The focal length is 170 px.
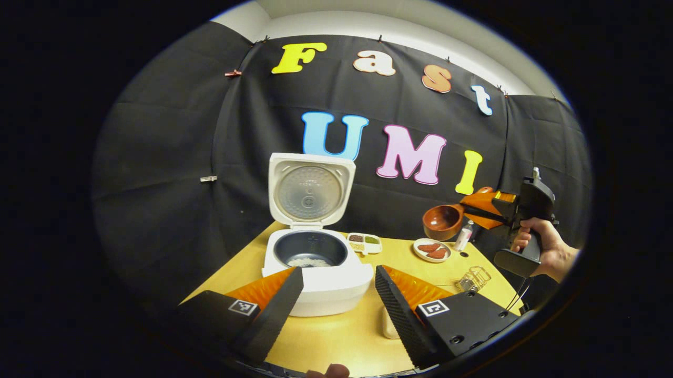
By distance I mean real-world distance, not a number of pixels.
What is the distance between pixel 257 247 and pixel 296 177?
39.3 centimetres

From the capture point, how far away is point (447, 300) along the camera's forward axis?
0.198 ft

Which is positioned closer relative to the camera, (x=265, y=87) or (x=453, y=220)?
(x=453, y=220)

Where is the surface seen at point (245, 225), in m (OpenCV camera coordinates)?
(-0.544, 0.228, 0.872)

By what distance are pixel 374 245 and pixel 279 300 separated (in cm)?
68.8

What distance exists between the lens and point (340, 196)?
0.51 meters

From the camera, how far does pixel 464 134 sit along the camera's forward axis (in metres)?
0.67

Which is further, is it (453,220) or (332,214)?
(332,214)

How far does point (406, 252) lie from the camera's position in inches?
26.75

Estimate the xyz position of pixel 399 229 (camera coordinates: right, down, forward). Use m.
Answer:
(0.342, 0.233, 0.851)

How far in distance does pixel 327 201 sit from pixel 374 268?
1.116ft

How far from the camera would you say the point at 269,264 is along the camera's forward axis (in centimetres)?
33.3

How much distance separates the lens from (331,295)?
0.27 metres

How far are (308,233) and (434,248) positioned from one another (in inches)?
24.21

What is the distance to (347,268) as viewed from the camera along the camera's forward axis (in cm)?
32.0

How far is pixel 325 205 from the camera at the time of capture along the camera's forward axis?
1.689 feet

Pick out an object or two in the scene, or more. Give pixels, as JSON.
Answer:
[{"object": "light wooden table", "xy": [336, 336]}, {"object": "black cloth", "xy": [173, 157]}]

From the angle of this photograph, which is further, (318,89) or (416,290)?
(318,89)
